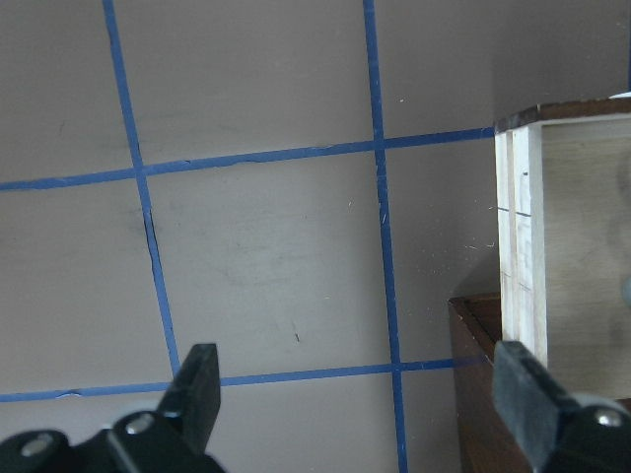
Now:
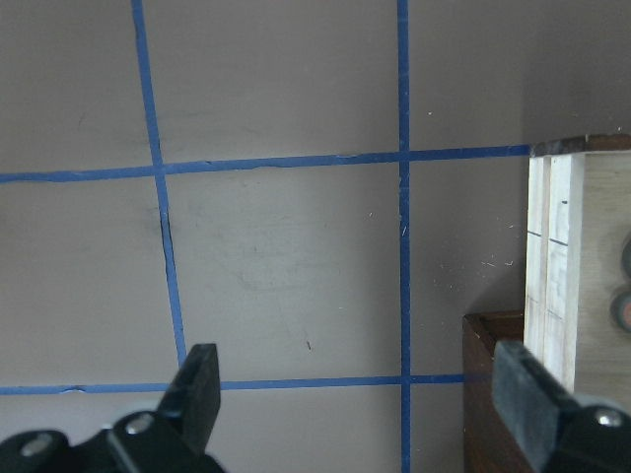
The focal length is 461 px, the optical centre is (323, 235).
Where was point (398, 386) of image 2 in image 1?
[389, 374]
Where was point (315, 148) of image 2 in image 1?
[291, 141]
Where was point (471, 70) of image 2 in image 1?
[440, 55]
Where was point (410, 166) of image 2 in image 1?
[386, 153]
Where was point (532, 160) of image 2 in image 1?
[497, 136]
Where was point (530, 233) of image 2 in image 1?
[500, 209]
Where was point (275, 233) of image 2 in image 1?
[257, 227]
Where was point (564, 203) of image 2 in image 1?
[525, 175]
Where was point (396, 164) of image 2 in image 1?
[372, 152]
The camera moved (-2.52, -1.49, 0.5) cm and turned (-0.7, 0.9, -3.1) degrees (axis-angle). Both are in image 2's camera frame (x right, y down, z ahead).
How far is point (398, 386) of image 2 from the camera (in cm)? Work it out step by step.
In image 1: (389, 374)
Lens distortion: small
Corrected for the turn = (389, 374) rotated by (0.7, -0.9, 3.1) degrees = (374, 371)
Disparity in x = 374 - 398 = -24 px
Pixels from centre = 374 - 323 = 51 px
Depth = (focal length * move right - pixels from centre * move ahead) / disparity = (461 * (-2.52) - 51 * 0.5) / (-24) = (-1161.72 - 25.5) / (-24) = -1187.22 / (-24) = 49.5 cm
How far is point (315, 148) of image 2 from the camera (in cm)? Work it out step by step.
In image 1: (291, 141)
Lens distortion: small
Corrected for the turn = (291, 141) rotated by (0.7, -0.9, 3.1) degrees = (289, 133)
Disparity in x = 289 - 315 = -26 px
Pixels from centre = 289 - 323 = -34 px
Depth = (focal length * move right - pixels from centre * move ahead) / disparity = (461 * (-2.52) - (-34) * 0.5) / (-26) = (-1161.72 - (-17)) / (-26) = -1144.72 / (-26) = 44.0 cm
